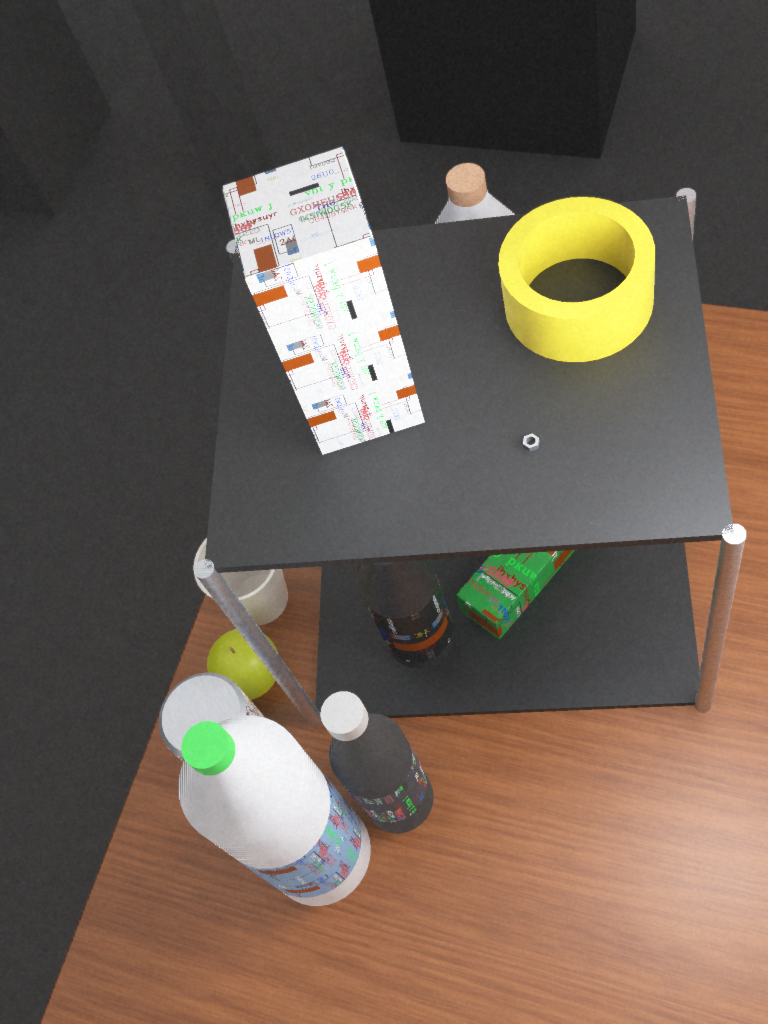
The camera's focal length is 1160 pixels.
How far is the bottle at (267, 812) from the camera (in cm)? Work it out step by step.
Physical size ≈ 8.3 cm
Edge pixels: (228, 852), (315, 765)
Size in pixels = sqrt((315 - 228)^2 + (852 - 765)^2) = 123 px
Distance = focal length * physical size / size in pixels = 1160 * 8.3 / 123 = 78.3 cm
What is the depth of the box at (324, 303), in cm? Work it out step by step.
Physical size ≈ 7.1 cm
Edge pixels: (265, 323), (385, 283)
Size in pixels = sqrt((385 - 265)^2 + (323 - 283)^2) = 126 px
Distance = focal length * physical size / size in pixels = 1160 * 7.1 / 126 = 65.4 cm
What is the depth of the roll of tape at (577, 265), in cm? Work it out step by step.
Physical size ≈ 11.2 cm
Edge pixels: (577, 197), (577, 361)
Size in pixels = 361 - 197 = 164 px
Distance = focal length * physical size / size in pixels = 1160 * 11.2 / 164 = 79.2 cm
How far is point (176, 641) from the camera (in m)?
1.877
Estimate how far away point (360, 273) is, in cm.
64.2
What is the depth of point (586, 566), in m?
1.054
